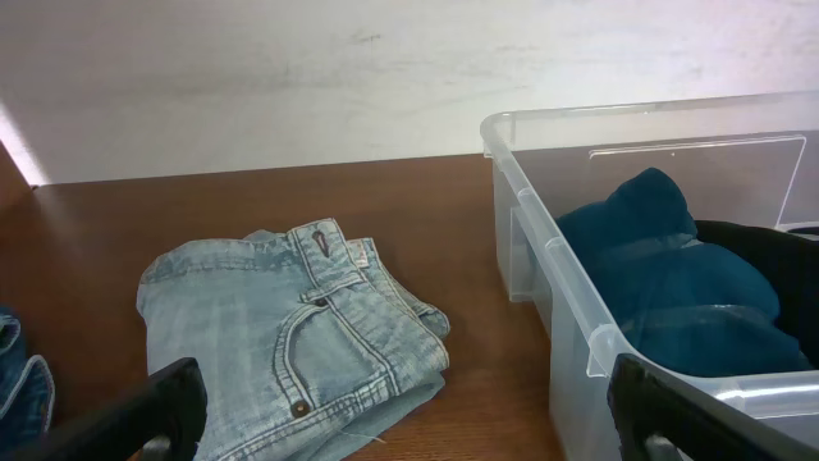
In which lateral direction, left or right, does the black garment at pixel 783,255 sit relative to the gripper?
right
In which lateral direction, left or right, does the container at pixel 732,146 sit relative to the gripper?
right
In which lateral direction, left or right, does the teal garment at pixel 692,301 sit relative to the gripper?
right
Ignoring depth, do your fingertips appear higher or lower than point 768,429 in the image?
higher
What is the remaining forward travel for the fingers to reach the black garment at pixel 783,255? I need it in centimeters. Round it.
18
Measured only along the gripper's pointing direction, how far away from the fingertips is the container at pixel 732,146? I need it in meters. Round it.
0.28
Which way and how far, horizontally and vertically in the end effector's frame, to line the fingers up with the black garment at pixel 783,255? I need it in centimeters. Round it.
26 right, 7 down
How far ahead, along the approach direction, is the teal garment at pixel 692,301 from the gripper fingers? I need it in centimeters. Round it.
13
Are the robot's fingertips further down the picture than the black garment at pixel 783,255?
yes
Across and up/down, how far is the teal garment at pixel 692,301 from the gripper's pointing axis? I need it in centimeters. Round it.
17 right, 8 down
